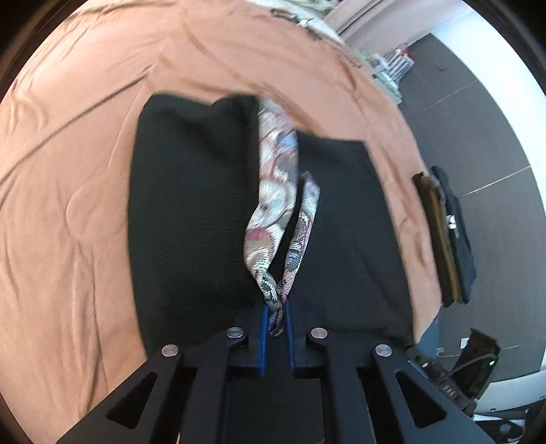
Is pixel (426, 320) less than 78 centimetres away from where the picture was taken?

Yes.

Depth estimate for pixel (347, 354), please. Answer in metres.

0.063 metres.

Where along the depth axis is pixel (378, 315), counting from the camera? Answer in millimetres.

212 millimetres.

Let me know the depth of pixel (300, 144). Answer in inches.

8.5 inches.

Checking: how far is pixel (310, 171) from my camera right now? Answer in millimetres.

213 millimetres.

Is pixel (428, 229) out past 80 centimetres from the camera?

No.

